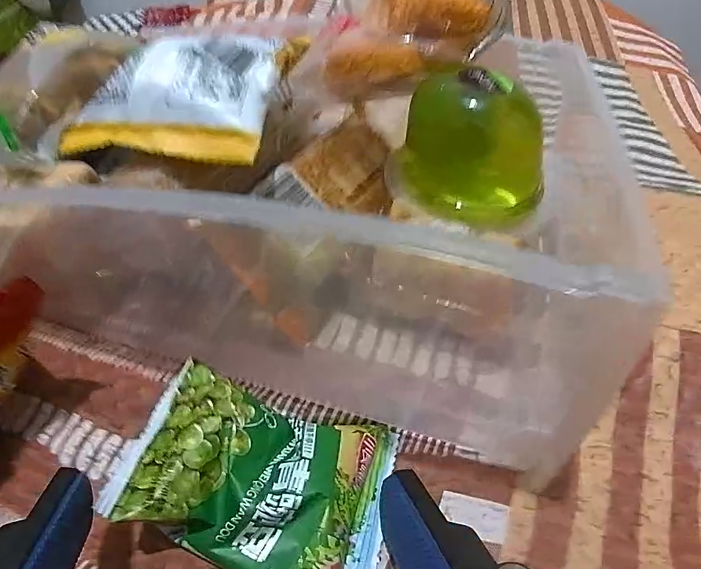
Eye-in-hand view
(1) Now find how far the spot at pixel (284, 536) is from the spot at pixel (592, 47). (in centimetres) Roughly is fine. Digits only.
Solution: 55
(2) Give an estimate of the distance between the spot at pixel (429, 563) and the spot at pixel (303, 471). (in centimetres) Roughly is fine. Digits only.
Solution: 4
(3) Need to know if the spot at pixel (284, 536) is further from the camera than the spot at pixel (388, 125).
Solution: Nope.
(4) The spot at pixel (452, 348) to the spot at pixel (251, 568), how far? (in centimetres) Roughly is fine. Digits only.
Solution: 7
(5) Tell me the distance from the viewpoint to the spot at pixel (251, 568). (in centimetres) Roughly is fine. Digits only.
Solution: 10
